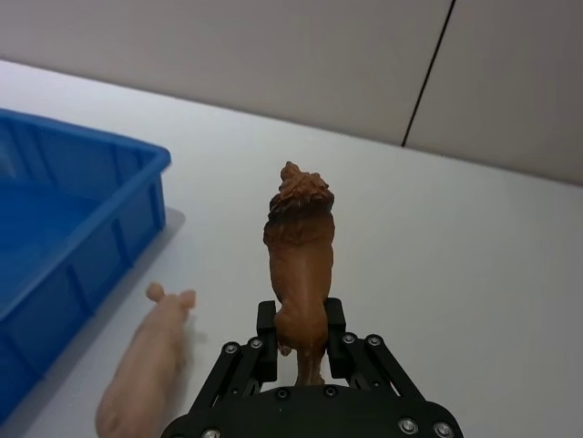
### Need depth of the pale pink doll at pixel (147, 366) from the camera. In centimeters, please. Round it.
18

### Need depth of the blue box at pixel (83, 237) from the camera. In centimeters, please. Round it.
21

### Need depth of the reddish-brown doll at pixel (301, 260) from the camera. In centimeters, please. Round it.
16

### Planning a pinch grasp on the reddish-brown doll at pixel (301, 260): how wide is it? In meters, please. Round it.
0.03

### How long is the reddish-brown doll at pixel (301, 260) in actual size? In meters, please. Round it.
0.08

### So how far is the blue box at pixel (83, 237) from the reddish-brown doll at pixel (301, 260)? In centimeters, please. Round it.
14

